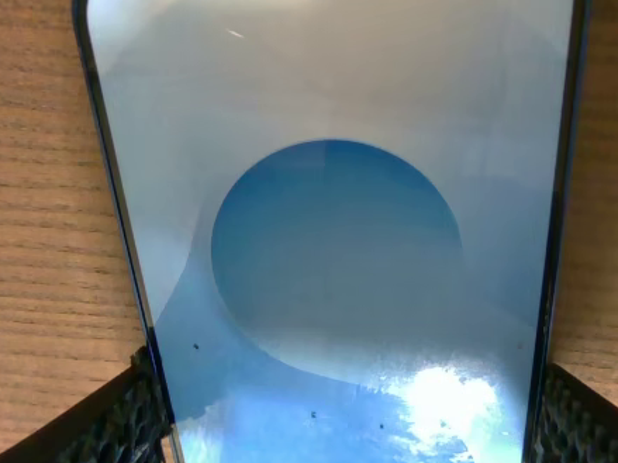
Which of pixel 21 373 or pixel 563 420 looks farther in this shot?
pixel 21 373

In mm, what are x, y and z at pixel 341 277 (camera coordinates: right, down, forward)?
(6, 8, 78)

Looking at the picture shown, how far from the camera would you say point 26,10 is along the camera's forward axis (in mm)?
79

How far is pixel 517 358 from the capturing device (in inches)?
3.11

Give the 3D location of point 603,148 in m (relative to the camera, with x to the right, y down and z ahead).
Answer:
(0.051, -0.014, 0.074)

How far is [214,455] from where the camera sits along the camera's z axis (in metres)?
0.096

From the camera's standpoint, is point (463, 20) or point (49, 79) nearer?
point (463, 20)

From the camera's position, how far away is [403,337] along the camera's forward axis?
0.263 ft

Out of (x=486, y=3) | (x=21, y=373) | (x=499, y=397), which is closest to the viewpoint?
(x=486, y=3)

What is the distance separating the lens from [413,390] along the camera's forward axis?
8.3 cm

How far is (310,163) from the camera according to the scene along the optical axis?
7.2 cm

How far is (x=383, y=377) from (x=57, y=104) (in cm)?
7.6

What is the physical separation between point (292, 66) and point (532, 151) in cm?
3.9

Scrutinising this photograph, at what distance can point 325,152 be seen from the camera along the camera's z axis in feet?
0.233

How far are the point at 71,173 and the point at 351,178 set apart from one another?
0.053m

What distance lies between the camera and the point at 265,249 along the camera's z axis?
0.257 ft

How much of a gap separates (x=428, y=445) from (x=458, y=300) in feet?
0.104

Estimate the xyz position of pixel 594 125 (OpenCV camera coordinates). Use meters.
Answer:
(0.048, -0.018, 0.073)

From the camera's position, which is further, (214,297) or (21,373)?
(21,373)

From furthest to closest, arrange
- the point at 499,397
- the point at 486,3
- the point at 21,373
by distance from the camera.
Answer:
the point at 21,373 > the point at 499,397 > the point at 486,3

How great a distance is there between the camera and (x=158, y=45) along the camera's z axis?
0.070m

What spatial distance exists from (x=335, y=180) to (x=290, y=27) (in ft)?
0.076

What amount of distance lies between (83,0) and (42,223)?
43 millimetres
